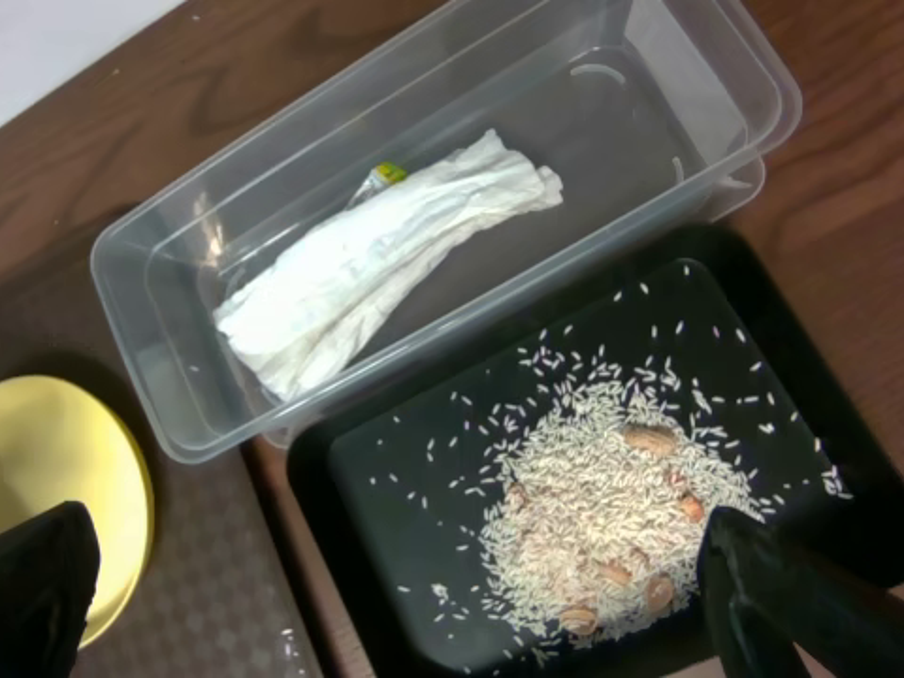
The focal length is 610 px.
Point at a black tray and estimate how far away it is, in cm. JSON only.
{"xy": [388, 539], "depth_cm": 36.5}
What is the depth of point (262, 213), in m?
0.357
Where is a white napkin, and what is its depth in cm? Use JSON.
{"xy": [302, 319], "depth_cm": 34.9}
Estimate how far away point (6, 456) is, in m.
0.439
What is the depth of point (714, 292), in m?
0.331
